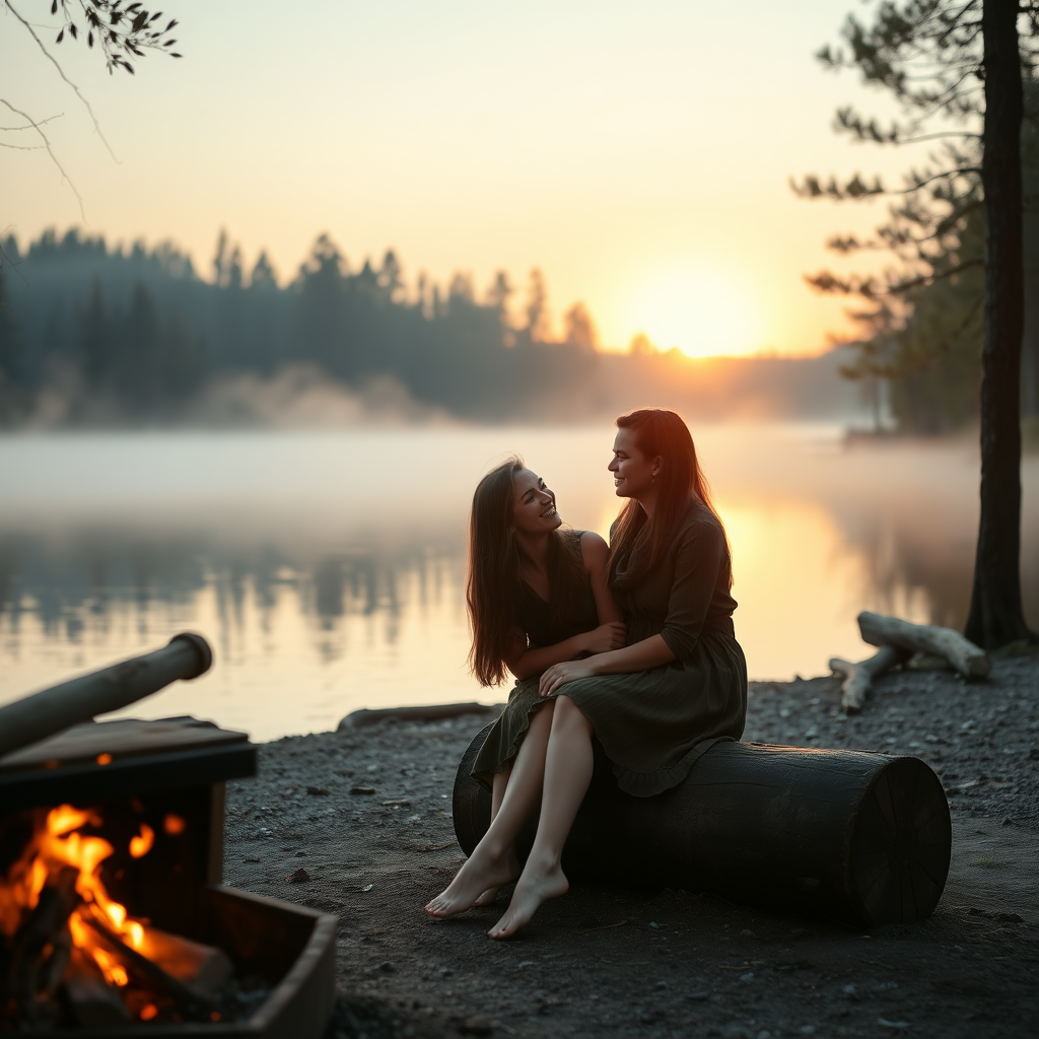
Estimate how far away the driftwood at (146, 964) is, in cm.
306.4
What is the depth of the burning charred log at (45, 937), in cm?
294.9
